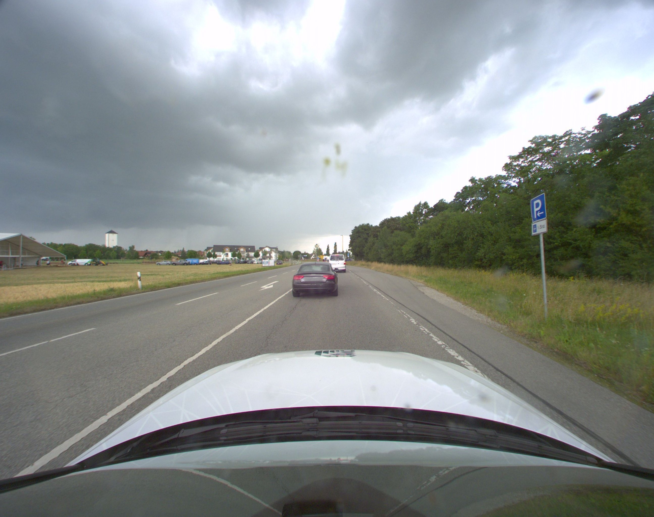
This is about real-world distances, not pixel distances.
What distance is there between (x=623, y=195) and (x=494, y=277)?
6.92 meters

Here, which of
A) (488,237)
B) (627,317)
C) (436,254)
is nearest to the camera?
(627,317)

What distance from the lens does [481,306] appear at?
24.8 ft

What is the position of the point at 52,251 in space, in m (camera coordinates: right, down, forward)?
(-74.59, -1.37, 65.48)

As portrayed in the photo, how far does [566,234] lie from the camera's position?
12569 mm

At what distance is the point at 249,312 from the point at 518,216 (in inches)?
893

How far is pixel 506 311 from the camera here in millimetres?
6413

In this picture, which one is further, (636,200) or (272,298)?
(636,200)

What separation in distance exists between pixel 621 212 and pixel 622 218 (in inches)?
13.8

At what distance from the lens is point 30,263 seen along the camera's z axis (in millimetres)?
66842

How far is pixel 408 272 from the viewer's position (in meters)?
22.7

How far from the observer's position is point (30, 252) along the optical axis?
63737mm

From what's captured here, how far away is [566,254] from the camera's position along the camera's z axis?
13.0 metres

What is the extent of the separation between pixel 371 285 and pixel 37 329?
12080 millimetres

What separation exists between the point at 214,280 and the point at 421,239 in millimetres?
22509

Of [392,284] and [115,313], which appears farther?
[392,284]

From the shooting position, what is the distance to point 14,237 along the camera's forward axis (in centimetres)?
5327

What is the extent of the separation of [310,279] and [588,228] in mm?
13907

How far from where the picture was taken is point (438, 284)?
14254 mm

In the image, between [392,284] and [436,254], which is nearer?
[392,284]

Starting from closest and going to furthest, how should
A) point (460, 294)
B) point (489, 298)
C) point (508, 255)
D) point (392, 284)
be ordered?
point (489, 298)
point (460, 294)
point (392, 284)
point (508, 255)

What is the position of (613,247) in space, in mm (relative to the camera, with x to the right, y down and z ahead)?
(13022, -453, 11317)

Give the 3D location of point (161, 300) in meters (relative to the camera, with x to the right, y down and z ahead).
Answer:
(-6.99, 1.75, 10.07)
